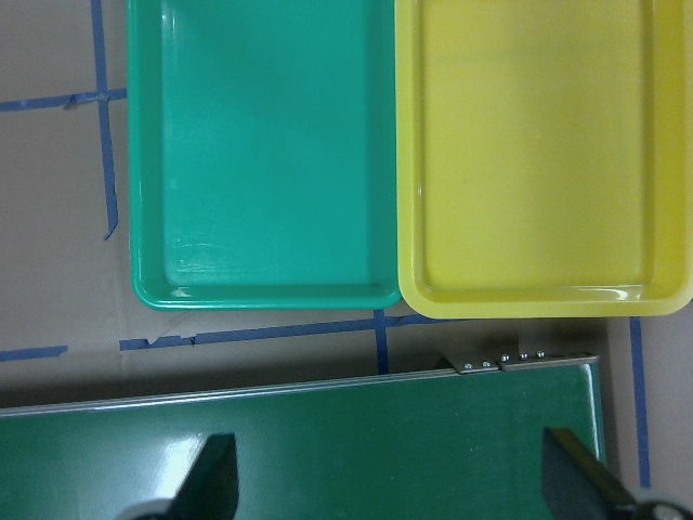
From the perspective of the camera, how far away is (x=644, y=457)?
1.547 ft

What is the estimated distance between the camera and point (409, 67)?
0.44 meters

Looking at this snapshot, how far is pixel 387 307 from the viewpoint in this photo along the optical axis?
44.9 centimetres

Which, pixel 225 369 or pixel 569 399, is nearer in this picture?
pixel 569 399

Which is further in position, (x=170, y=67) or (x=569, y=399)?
(x=170, y=67)

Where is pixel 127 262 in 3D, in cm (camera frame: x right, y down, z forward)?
(-21.1, 0.2, 48.0)

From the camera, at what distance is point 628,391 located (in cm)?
47.0

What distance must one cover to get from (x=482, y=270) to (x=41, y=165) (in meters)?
0.43

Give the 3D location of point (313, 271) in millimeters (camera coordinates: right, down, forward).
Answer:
(-33, 11, 471)

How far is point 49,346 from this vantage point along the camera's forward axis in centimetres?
48.5

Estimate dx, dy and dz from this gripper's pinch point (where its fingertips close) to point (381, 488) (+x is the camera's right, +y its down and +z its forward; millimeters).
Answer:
(15, 127, 247)

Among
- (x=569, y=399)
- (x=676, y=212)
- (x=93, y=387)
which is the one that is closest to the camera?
(x=569, y=399)

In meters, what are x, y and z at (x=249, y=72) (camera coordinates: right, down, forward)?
(-0.092, -0.175, 0.469)

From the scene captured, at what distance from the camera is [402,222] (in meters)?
0.44

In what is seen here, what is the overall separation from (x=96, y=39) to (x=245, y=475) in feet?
1.37

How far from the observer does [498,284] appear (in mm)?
468

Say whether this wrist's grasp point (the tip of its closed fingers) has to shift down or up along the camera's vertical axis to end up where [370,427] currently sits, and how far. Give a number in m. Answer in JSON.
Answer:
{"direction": "down", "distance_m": 0.077}

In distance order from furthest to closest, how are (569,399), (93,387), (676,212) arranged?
(93,387)
(676,212)
(569,399)

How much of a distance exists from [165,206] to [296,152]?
13.3cm

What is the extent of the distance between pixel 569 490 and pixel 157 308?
400 millimetres

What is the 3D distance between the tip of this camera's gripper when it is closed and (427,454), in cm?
26.9

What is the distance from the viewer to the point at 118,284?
1.578ft

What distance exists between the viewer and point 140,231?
45.5 cm

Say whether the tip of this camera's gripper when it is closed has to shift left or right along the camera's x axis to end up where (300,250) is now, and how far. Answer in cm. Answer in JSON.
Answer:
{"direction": "left", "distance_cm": 5.7}

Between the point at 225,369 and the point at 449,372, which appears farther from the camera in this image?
the point at 225,369

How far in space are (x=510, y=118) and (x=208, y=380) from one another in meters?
0.38

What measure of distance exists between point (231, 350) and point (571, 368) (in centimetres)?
29.9
